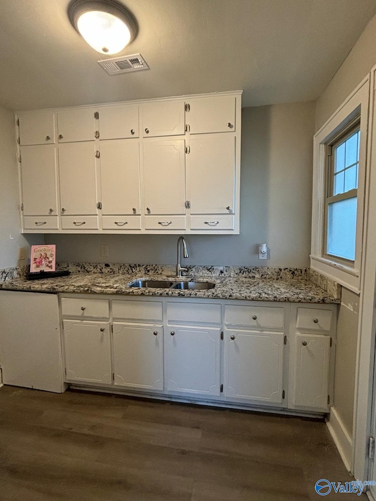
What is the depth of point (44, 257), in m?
2.39
